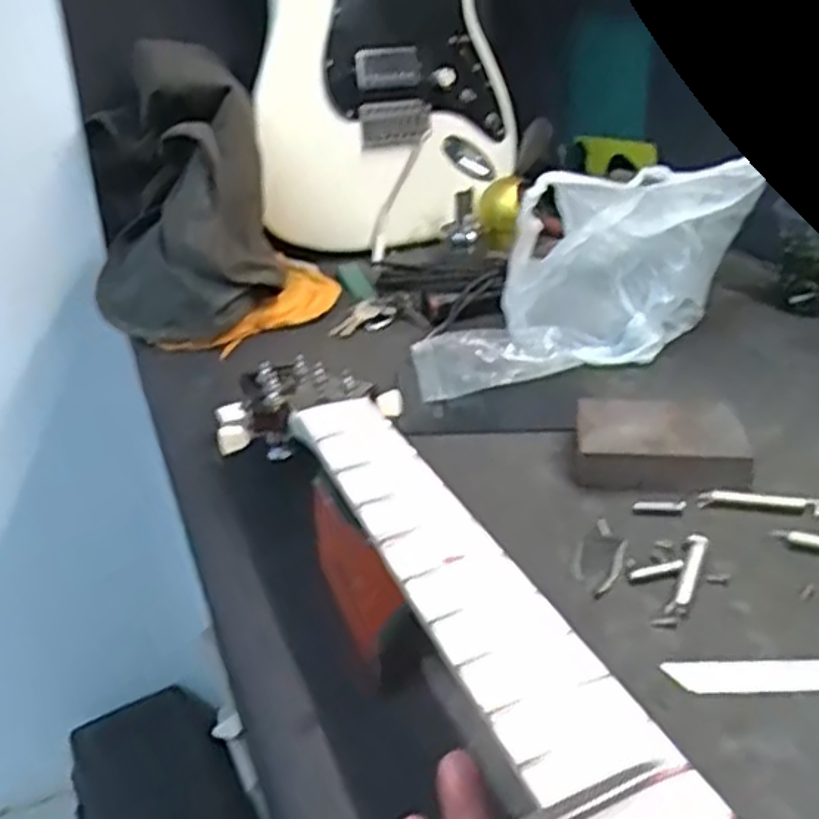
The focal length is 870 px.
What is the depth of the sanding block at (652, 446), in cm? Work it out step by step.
Edge pixels: (575, 443), (752, 449)
Actual size ≈ 11.3 cm
Apparent size = √((752 - 575)² + (449 - 443)²) = 177 px
Depth = focal length × actual size / apparent size = 870 × 11.3 / 177 = 55.5 cm
